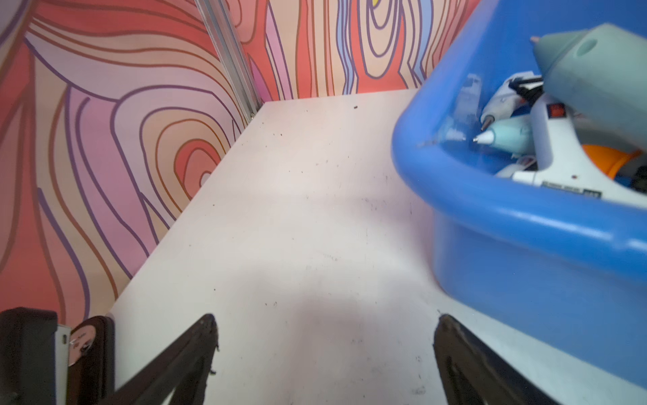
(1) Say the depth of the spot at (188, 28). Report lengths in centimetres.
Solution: About 35.5 centimetres.
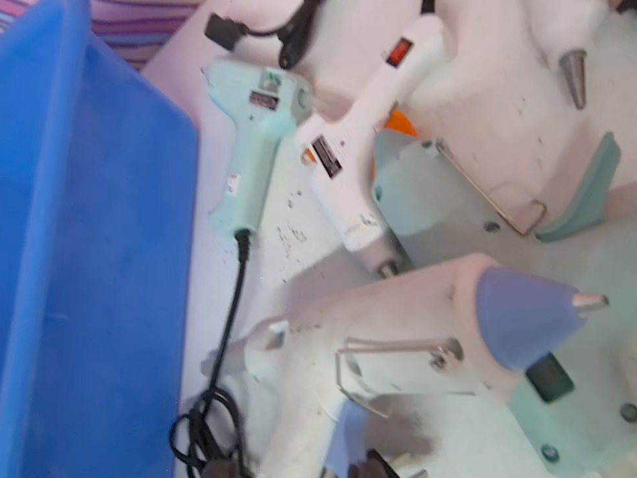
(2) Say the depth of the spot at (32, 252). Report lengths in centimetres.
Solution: About 23.2 centimetres.
